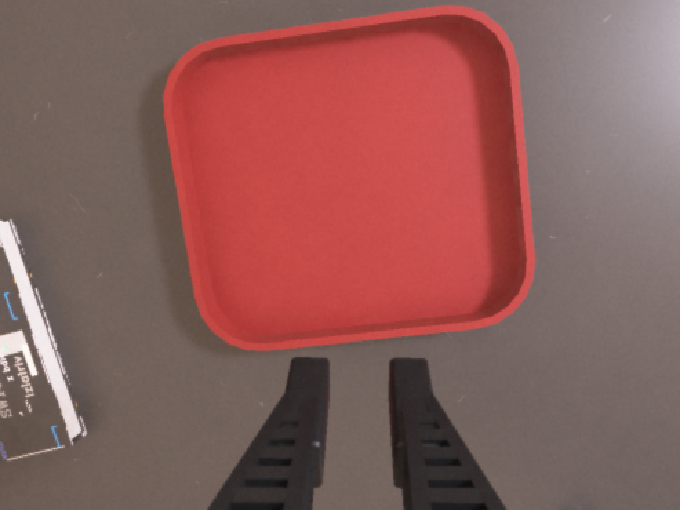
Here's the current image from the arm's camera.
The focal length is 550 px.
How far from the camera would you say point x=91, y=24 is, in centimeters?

30.8 cm.

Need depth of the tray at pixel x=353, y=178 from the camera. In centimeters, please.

30.2 cm.

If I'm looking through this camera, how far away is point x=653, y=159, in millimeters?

285 mm.

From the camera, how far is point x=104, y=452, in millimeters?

346 mm.

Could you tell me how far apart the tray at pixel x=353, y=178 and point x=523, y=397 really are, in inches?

6.3 in.

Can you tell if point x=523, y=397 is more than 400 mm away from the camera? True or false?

False.

